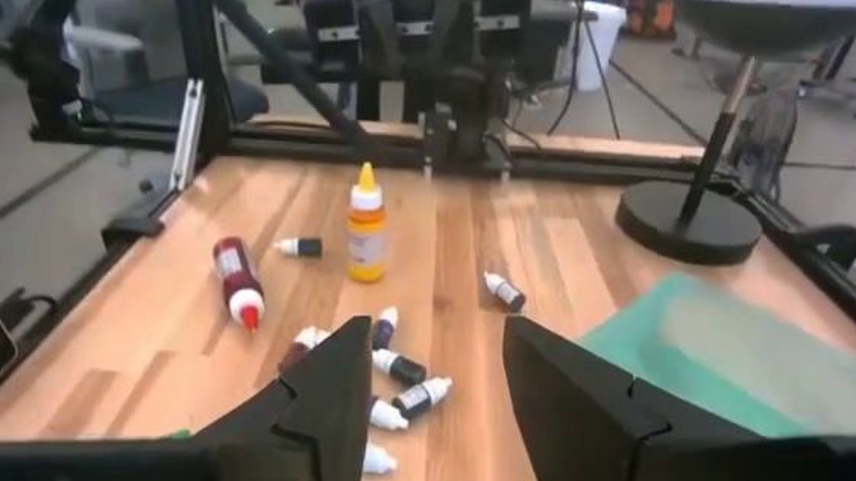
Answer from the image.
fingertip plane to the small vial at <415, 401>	0.193m.
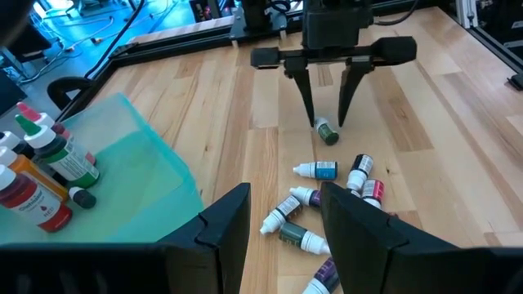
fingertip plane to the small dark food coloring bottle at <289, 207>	0.128m.
